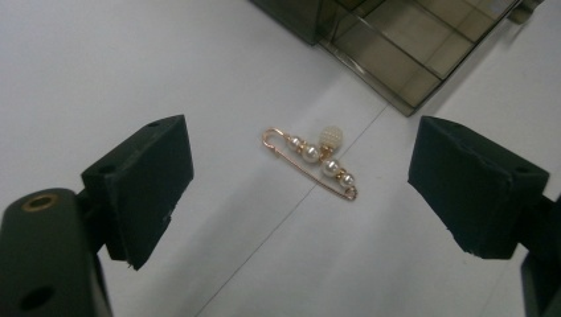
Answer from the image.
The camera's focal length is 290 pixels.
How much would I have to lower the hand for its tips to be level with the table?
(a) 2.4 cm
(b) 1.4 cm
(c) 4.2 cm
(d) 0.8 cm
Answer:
c
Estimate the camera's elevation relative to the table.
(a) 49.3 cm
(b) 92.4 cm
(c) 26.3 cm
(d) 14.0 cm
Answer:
d
